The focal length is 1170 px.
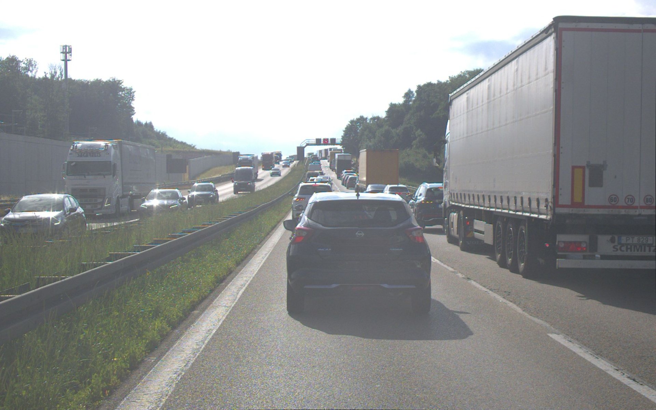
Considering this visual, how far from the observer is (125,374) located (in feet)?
30.7

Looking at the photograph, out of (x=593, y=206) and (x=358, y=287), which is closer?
(x=358, y=287)

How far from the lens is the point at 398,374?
31.7 feet

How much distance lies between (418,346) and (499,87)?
13193mm

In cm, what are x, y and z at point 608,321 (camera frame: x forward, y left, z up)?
(1372, -331, -140)

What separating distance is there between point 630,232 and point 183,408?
14.1 metres

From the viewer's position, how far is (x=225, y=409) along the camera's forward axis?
26.6ft

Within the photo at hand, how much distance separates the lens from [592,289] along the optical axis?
17778mm

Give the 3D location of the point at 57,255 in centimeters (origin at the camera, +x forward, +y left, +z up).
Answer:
(1152, 264, -53)

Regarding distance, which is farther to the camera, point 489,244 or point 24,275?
point 489,244

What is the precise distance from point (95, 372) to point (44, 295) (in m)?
0.76

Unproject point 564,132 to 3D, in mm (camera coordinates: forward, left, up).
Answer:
(16630, -3394, 970)

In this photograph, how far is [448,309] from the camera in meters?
15.1

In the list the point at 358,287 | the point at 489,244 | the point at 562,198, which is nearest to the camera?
the point at 358,287

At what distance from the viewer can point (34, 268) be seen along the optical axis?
1058 centimetres

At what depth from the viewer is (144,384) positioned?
360 inches

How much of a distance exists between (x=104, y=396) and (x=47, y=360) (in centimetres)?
80

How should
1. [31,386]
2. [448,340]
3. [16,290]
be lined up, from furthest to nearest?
[448,340] > [16,290] > [31,386]

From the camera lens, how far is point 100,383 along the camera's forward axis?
8708mm

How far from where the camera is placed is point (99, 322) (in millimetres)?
9647

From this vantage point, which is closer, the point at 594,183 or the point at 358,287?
the point at 358,287

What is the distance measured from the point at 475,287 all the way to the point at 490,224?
300 inches

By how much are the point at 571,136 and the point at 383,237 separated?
15.0 ft
